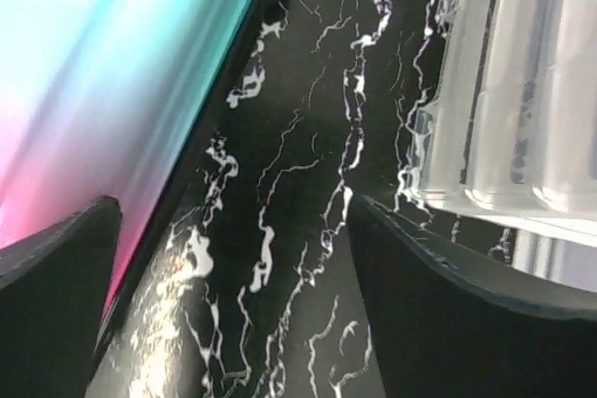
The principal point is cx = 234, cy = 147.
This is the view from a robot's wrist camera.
<question>Relative to the gripper's fingertips, what are the x, y and z of the luggage? Camera axes x right, y down, z forward; units mm.</question>
<answer>(-60, -53, -10)</answer>
